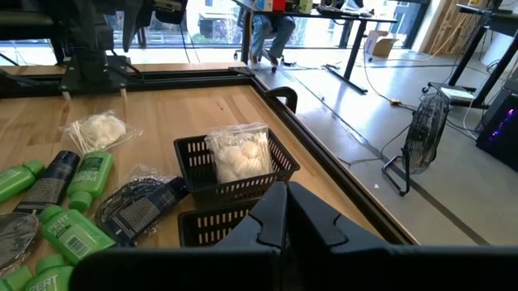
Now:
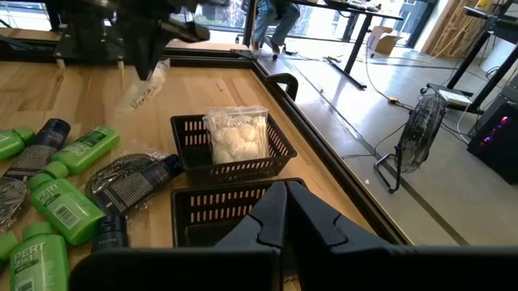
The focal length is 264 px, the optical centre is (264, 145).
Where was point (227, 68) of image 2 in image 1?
[227, 86]
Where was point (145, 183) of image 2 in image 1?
[152, 208]
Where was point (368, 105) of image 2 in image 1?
[371, 109]
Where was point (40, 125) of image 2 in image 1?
[49, 158]
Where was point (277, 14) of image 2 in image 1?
[272, 28]
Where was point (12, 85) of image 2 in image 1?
[21, 120]
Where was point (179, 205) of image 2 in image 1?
[186, 228]
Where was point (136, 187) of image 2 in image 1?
[143, 212]
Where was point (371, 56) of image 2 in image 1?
[370, 60]
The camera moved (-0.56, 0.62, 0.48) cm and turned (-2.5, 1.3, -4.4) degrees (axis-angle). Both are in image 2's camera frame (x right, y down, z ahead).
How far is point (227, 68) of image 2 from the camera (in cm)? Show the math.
Same point in image 1: (227, 86)
Lens distortion: small
Without the rotation = (227, 86) rotated by (2.5, -1.3, 4.4) degrees = (226, 71)
Parallax in y = 71 - 68 = 3 px, too small to triangulate
Depth ~ 67.9 cm
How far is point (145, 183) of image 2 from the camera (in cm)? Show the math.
Same point in image 1: (152, 208)
Lens distortion: small
Without the rotation = (152, 208) rotated by (2.5, -1.3, 4.4) degrees = (142, 188)
Parallax in y = 188 - 183 = 5 px, too small to triangulate
Depth ~ 30.9 cm
